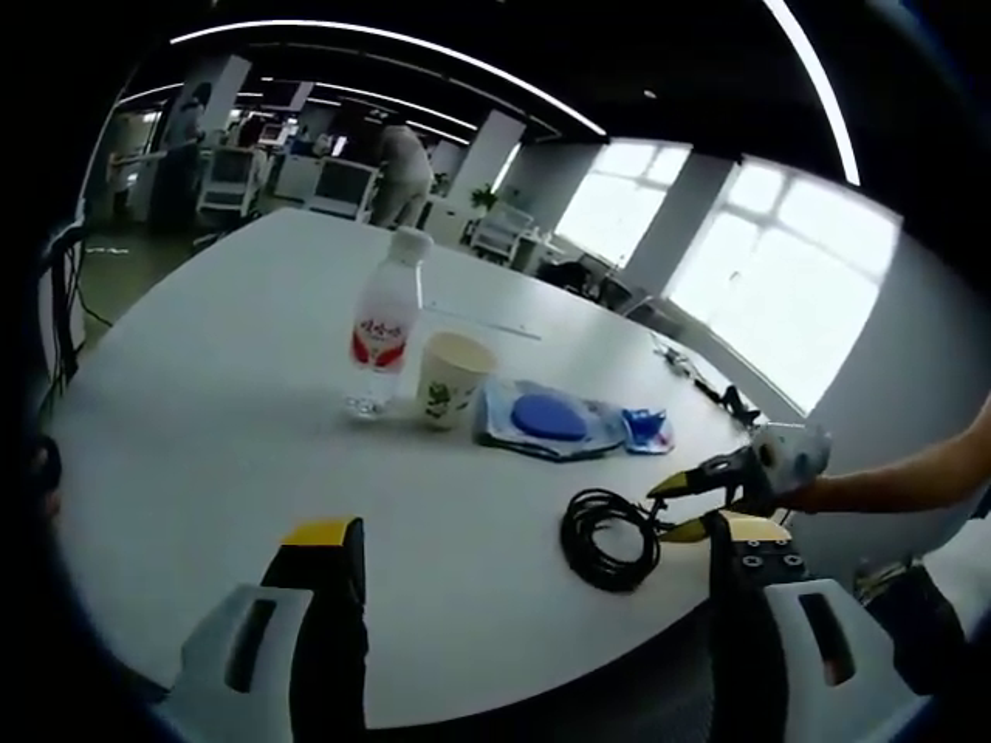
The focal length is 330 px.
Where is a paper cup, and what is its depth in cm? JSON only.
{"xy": [452, 378], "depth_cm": 29.1}
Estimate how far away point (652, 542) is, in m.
0.288
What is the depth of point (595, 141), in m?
3.767
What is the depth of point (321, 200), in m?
1.613
